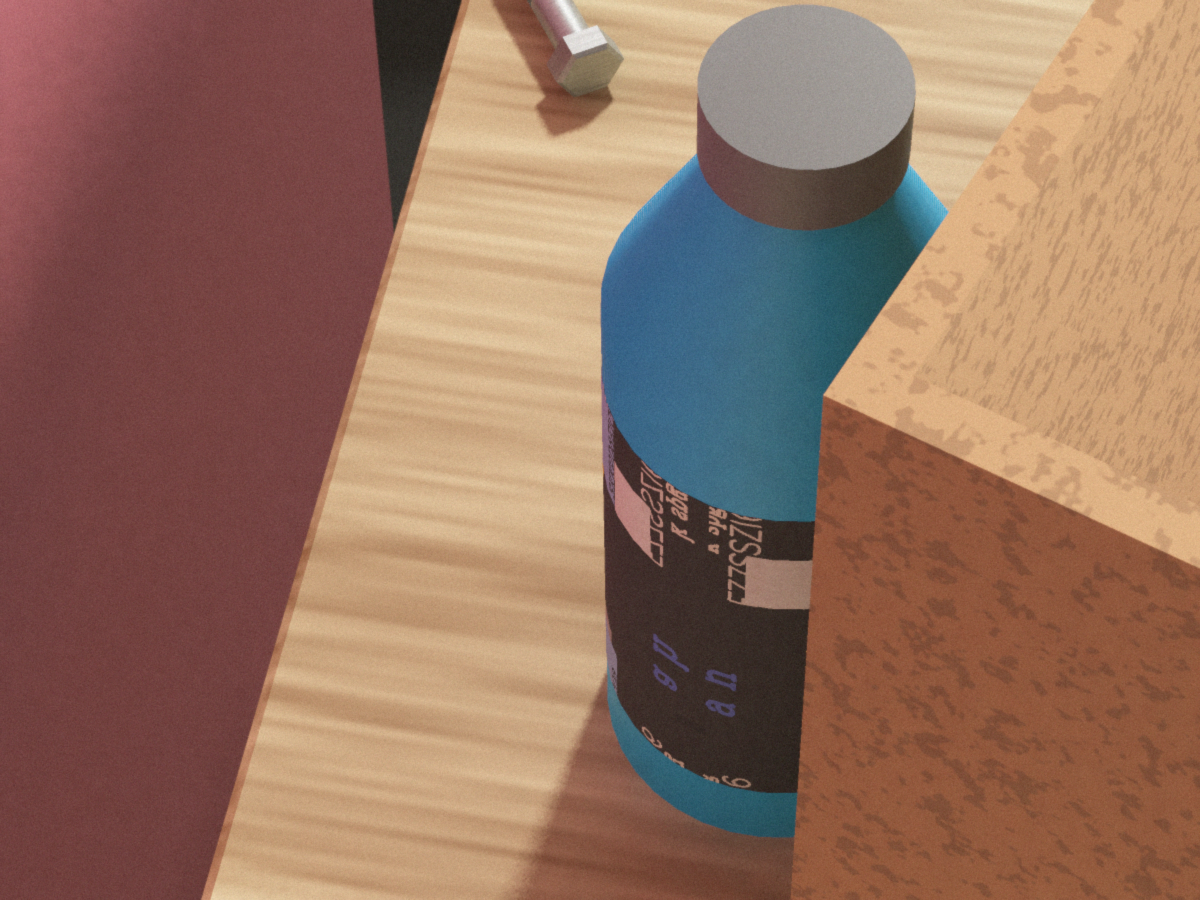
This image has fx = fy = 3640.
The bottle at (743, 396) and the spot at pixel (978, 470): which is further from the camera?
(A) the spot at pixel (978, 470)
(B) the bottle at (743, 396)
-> (B) the bottle at (743, 396)
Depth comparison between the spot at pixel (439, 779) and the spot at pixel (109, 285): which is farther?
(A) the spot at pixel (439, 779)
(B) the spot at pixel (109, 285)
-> (B) the spot at pixel (109, 285)
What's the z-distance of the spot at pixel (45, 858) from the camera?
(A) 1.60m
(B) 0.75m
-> (B) 0.75m
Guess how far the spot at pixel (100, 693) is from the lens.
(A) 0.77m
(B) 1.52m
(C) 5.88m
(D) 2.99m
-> (A) 0.77m
